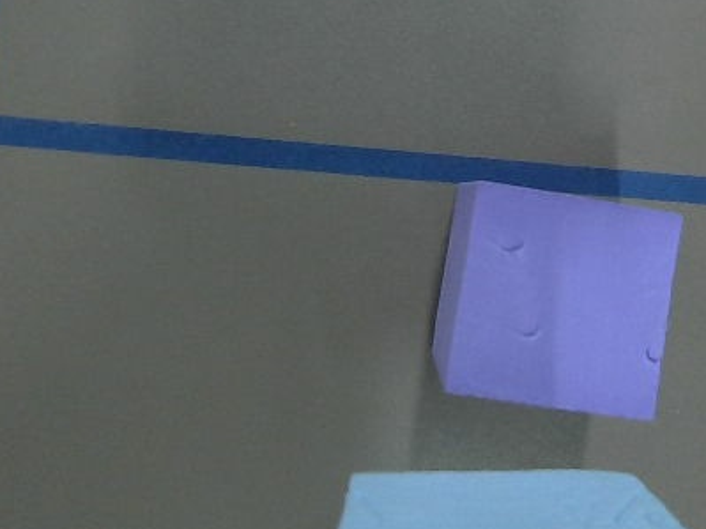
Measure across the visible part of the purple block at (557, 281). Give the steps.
Real size: about 6.2 cm
Endpoints: (540, 405), (570, 195)
Size in pixels = sqrt((570 - 540)^2 + (405 - 195)^2) = 212 px
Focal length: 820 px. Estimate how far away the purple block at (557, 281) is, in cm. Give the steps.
Distance from the camera = focal length * real size / size in pixels = 820 * 6.2 / 212 = 24.0 cm
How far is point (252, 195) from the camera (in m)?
0.291
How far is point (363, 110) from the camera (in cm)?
29.5
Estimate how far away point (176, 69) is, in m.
0.289
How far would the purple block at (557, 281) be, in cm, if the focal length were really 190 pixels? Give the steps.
Distance from the camera = focal length * real size / size in pixels = 190 * 6.2 / 212 = 5.6 cm
